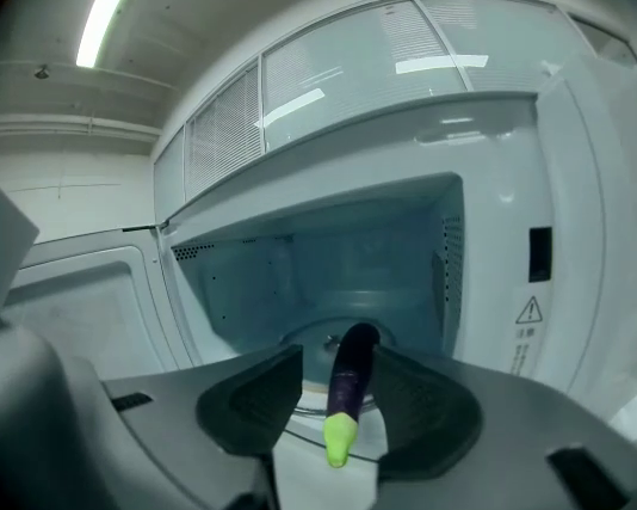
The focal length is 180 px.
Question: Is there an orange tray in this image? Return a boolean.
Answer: false

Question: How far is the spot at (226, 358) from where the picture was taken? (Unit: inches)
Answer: 9.3 inches

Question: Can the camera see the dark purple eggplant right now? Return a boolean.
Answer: true

